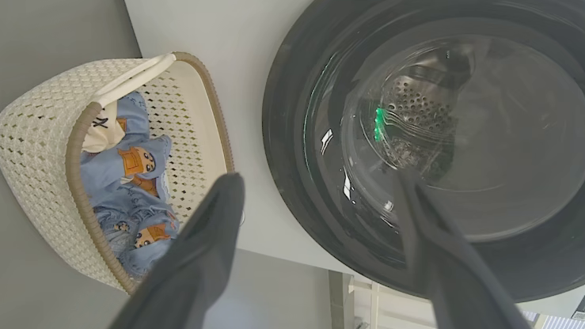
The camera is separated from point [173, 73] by 0.500 metres.
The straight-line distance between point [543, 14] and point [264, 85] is 0.320 metres.
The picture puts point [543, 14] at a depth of 0.333 metres.
